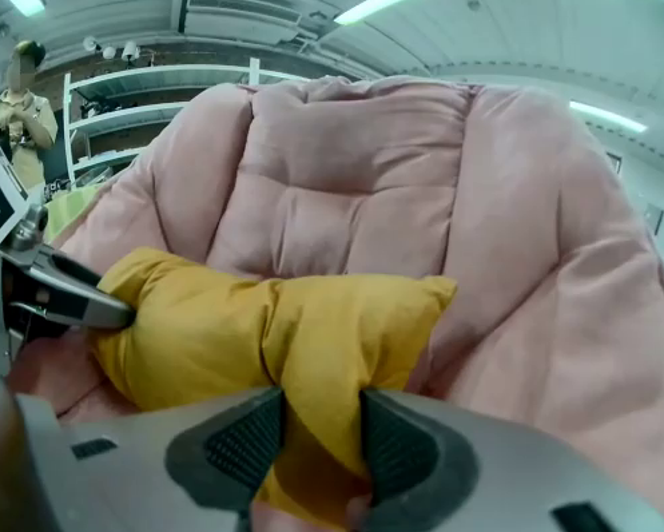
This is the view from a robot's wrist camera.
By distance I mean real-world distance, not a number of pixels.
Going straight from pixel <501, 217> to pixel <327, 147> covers two hundred twenty-five millimetres.
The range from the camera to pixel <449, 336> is one hundred sixty-seven millimetres.
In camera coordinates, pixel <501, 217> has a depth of one hundred fifty-two millimetres.
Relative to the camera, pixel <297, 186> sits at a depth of three hundred two millimetres.
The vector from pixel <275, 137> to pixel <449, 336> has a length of three hundred forty-seven millimetres.
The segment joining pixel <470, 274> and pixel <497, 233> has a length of forty-five millimetres.
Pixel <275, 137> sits two hundred eighty-two millimetres from the camera.
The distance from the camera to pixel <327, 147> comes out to two hundred sixty-three millimetres.
